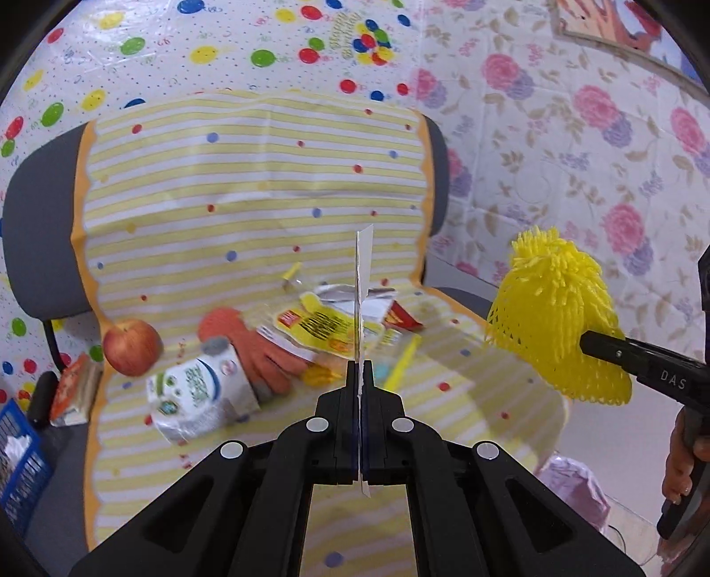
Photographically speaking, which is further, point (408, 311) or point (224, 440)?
point (408, 311)

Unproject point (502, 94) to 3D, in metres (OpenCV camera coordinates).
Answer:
(0.354, -0.509, 0.452)

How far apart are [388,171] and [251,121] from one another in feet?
0.764

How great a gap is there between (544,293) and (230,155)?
36.8 cm

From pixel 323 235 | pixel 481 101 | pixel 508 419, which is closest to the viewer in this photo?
pixel 508 419

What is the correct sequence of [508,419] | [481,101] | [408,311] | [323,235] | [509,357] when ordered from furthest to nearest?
[481,101]
[408,311]
[323,235]
[509,357]
[508,419]

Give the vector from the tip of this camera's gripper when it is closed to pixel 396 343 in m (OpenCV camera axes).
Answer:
(0.045, 0.012, 0.179)

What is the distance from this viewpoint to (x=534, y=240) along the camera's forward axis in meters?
0.191

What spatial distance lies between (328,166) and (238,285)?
21.6 centimetres

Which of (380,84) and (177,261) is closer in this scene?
(177,261)

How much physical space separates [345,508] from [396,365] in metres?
0.157

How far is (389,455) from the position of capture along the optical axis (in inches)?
2.64

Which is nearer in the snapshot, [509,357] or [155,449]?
[155,449]

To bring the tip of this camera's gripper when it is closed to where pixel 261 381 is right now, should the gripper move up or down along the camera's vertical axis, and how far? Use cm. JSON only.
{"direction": "down", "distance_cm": 4.6}

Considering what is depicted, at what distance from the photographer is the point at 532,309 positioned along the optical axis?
0.178 metres

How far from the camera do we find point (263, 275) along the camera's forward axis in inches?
14.74

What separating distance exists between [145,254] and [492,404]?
0.457m

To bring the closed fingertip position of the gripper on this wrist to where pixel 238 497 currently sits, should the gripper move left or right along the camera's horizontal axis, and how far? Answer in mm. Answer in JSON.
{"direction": "left", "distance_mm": 29}

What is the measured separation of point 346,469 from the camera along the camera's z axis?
0.210 feet

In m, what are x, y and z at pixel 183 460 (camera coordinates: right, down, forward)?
(-0.157, 0.143, 0.179)

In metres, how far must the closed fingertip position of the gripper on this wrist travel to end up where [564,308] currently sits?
0.157

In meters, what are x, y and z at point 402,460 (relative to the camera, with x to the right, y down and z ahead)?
(0.012, 0.043, 0.065)

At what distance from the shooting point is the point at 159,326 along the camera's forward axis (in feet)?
1.020

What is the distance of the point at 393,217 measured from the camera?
45.2cm

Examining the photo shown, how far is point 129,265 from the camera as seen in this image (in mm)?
259

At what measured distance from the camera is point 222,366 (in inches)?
9.33

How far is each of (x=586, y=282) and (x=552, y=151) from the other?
1.665ft
